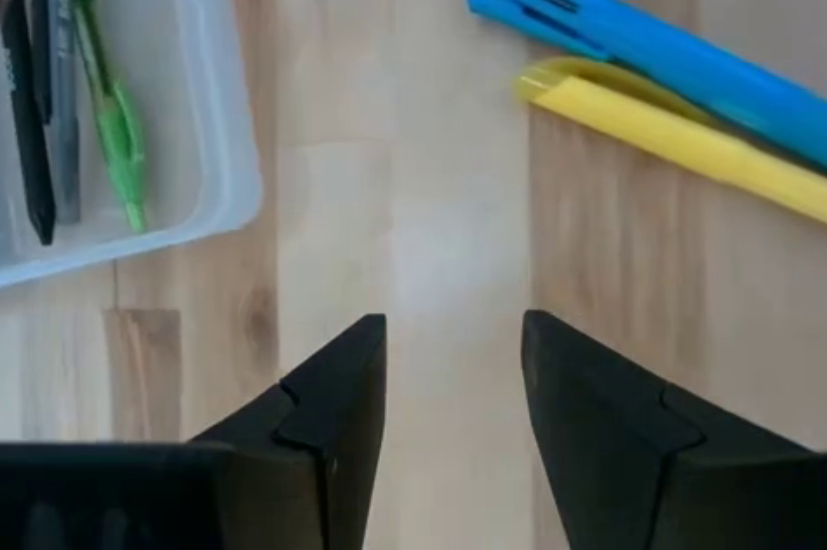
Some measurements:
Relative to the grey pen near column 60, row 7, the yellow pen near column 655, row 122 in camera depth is closer.
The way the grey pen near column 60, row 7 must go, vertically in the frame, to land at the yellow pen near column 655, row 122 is down.
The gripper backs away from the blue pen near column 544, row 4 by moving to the left.
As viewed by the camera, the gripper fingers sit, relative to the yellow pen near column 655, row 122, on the left.
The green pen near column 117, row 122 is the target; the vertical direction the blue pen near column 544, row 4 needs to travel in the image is down.
